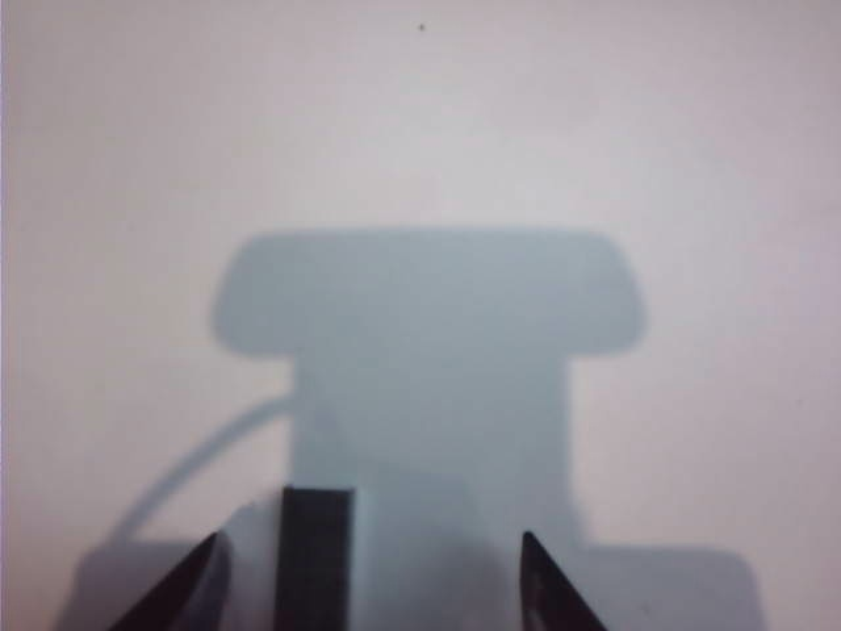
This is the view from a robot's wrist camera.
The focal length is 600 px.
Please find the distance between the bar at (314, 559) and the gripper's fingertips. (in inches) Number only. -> 0.5
